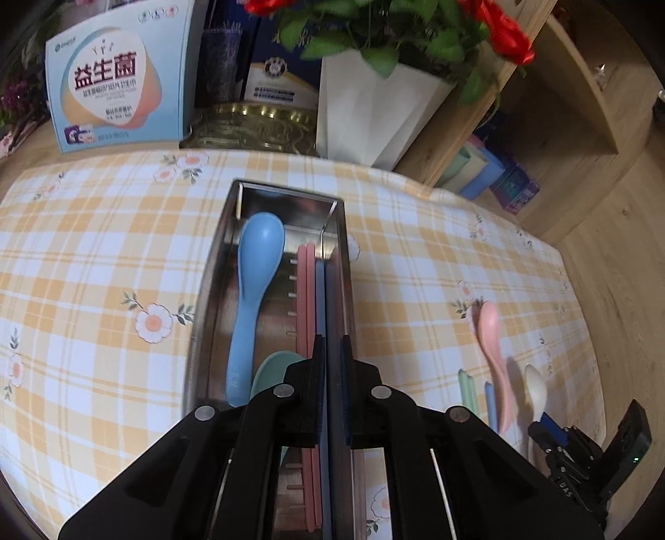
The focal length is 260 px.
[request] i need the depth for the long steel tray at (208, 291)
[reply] Seen from the camera, the long steel tray at (208, 291) lies at a depth of 13.8 cm.
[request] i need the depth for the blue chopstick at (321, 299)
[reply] Seen from the camera, the blue chopstick at (321, 299) lies at a depth of 20.1 cm.
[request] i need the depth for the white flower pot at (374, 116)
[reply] Seen from the camera, the white flower pot at (374, 116) lies at a depth of 24.9 cm.
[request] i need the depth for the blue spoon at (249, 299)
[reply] Seen from the camera, the blue spoon at (249, 299) lies at a depth of 16.7 cm.
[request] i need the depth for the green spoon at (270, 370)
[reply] Seen from the camera, the green spoon at (270, 370) lies at a depth of 14.7 cm.
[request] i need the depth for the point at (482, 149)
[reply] Seen from the camera, the point at (482, 149) lies at a depth of 41.1 cm.
